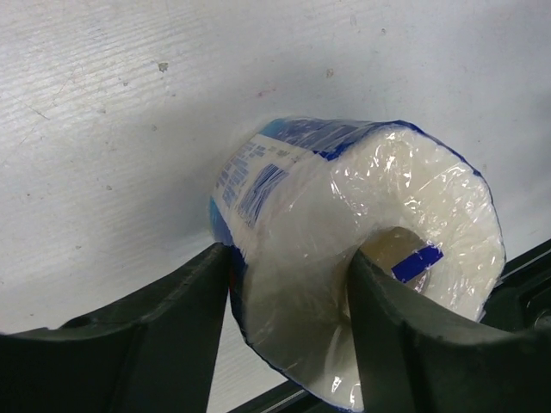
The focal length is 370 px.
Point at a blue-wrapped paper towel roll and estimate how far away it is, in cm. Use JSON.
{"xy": [332, 187], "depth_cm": 11.7}
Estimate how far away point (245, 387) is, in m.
0.259
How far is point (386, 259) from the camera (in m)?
0.134
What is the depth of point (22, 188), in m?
0.183
